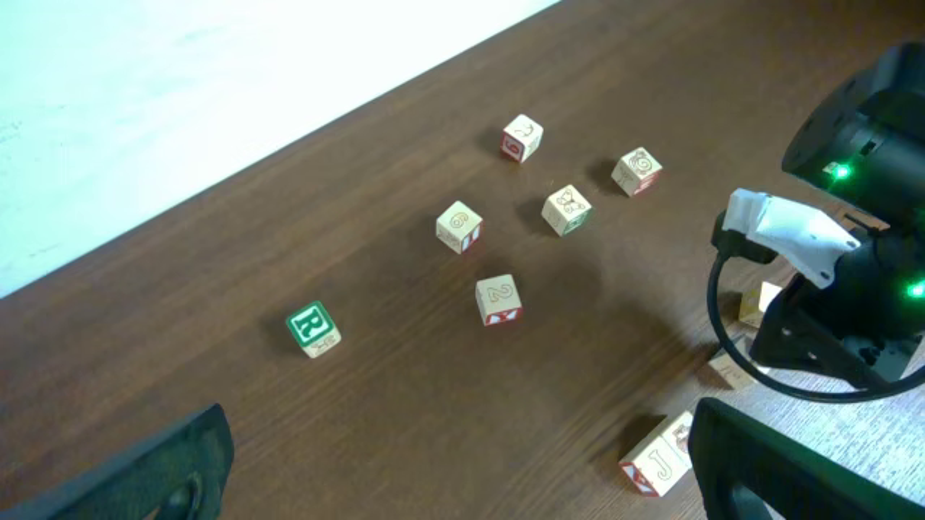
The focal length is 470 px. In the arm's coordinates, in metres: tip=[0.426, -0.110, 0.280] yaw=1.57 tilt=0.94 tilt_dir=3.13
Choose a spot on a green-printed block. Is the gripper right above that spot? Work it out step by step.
Green-printed block: pixel (312, 330)
Where the gripper would land: (454, 486)
Gap right in the picture ≈ -0.114 m
Gap up in the picture ≈ 0.109 m
Picture right, in the arm's axes = (cos(yaw), sin(yaw)) = (cos(1.57), sin(1.57)) = (0.001, 1.000)
Picture up, in the arm's axes = (-sin(yaw), cos(yaw)) = (-1.000, 0.001)
Move = gap right * picture right + gap up * picture up = -0.114 * (0.001, 1.000) + 0.109 * (-1.000, 0.001) = (-0.109, -0.114) m
Goal = tip + move = (0.426, -0.110) + (-0.109, -0.114) = (0.317, -0.224) m
Distance to move = sqrt((-0.109)^2 + (-0.114)^2) = 0.158 m
Lined up (within 0.02 m)? 0.158 >= 0.02, so no
